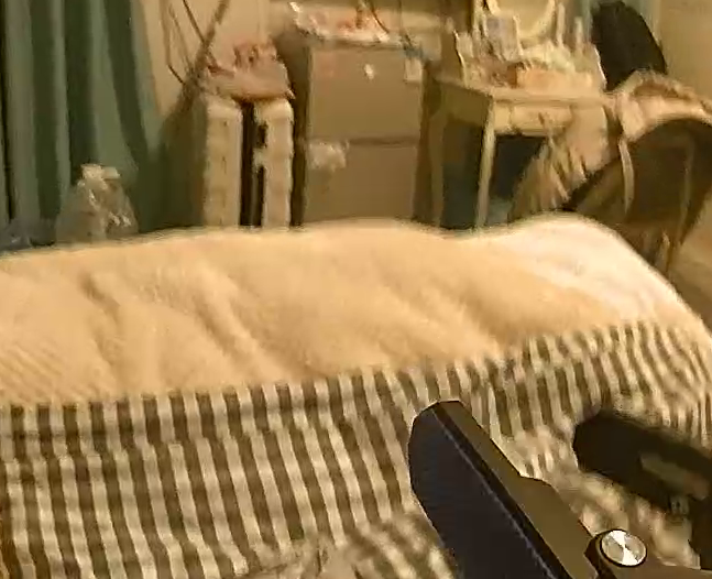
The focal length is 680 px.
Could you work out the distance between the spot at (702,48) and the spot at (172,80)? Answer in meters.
2.21
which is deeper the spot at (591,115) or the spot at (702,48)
spot at (702,48)
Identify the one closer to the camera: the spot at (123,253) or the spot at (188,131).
spot at (123,253)
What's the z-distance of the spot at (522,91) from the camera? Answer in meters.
2.22
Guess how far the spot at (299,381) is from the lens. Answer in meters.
0.51
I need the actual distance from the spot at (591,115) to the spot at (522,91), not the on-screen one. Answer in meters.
0.47
